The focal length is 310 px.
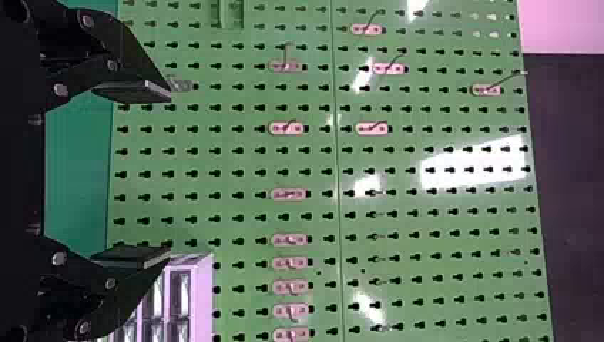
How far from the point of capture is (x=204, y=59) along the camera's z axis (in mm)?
701

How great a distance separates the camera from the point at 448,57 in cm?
76.1

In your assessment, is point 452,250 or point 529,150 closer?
point 452,250

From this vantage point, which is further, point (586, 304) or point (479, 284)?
point (586, 304)

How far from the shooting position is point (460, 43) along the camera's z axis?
0.770 meters

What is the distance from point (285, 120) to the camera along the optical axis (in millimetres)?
702

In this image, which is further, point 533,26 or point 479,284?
point 533,26

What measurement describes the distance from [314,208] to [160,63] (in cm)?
47.7

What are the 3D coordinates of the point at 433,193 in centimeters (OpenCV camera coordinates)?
(31.6, 4.7, 73.0)

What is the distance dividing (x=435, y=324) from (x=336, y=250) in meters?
0.279

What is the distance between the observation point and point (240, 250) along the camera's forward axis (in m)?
0.659

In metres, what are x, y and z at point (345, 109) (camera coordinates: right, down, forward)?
(0.107, -0.155, 0.742)

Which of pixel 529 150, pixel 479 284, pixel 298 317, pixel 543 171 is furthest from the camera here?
pixel 543 171

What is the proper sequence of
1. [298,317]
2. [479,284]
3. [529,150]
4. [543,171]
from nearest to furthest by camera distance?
[298,317] → [479,284] → [529,150] → [543,171]

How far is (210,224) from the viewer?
658mm

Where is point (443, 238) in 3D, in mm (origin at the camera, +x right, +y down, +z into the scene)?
(329, 151, 706)

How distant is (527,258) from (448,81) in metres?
0.462

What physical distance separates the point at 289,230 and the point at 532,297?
58.8 centimetres

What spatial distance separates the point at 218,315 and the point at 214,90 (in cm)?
49.6

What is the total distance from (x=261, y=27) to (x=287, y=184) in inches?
15.18

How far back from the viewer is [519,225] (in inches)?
28.67

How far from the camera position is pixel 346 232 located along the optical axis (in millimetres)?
685

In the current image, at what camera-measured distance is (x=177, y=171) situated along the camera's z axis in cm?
66.4
